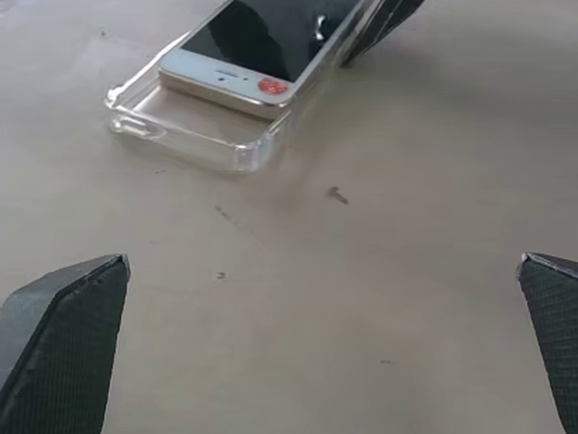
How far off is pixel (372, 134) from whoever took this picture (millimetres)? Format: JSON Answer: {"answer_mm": 210}
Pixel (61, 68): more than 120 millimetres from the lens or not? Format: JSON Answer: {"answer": true}
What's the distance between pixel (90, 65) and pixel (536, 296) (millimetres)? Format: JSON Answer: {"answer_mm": 190}
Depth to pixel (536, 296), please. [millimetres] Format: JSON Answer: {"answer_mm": 95}
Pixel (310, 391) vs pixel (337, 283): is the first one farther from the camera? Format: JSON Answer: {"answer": false}
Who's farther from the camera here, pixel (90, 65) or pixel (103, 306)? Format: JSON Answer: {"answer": "pixel (90, 65)"}
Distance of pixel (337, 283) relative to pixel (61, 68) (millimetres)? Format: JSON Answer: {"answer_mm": 144}
